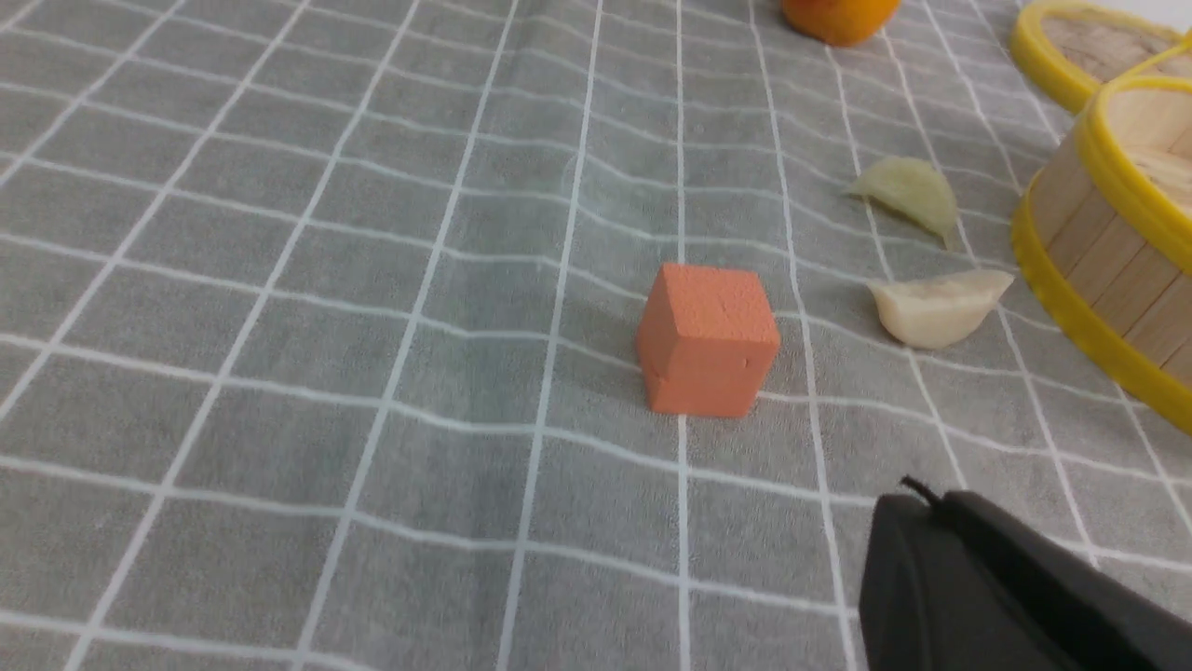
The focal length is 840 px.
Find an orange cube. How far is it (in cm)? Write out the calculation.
Pixel: (710, 341)
Edge pixels: (700, 415), (715, 268)
Size in pixels = √((715 - 700)² + (415 - 268)²) = 148 px
True size ≈ 4.9 cm
Depth = focal length × true size / size in pixels = 840 × 4.9 / 148 = 27.8 cm
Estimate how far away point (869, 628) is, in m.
0.11
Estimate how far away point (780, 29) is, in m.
0.53
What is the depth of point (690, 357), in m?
0.26
